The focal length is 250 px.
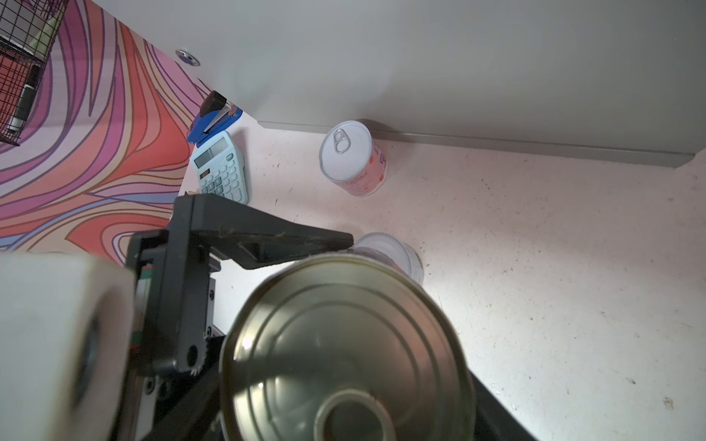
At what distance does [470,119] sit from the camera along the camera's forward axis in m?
0.244

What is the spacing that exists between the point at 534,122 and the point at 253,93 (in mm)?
337

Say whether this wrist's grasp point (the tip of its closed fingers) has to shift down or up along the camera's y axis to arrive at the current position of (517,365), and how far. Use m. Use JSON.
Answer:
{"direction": "down", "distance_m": 0.079}

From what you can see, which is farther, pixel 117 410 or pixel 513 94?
pixel 513 94

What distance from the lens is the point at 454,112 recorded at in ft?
0.793

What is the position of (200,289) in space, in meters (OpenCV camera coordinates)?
(-0.064, 0.030, 0.115)

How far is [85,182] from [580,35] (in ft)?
2.521

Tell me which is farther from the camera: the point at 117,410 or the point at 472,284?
the point at 472,284

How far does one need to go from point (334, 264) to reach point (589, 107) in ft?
0.762

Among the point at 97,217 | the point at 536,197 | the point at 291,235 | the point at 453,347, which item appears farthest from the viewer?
the point at 97,217

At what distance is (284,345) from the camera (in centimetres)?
7.8

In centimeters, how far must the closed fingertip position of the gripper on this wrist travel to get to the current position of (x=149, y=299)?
7.8

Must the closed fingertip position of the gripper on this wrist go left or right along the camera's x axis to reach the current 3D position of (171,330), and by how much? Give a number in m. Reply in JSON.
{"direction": "left", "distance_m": 0.064}

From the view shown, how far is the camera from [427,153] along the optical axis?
316mm

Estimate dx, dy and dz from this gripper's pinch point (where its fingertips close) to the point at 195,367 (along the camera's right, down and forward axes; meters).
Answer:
(-0.060, 0.009, 0.011)

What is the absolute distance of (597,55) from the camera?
14.4cm

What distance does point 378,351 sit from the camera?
2.87 inches

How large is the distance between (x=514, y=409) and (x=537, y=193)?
195mm

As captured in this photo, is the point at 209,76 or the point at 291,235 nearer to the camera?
the point at 291,235

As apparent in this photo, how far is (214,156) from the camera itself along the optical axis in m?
0.500

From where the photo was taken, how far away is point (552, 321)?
8.97 inches

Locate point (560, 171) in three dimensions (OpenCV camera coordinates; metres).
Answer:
(0.221, -0.045, 0.246)

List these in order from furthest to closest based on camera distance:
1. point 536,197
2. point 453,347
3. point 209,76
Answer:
point 209,76, point 536,197, point 453,347

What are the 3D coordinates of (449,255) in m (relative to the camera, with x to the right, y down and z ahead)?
(0.126, 0.039, 0.281)

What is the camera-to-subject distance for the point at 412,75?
21.2 centimetres

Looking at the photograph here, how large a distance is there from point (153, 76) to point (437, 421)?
0.765 meters

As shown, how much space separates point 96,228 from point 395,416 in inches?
28.94
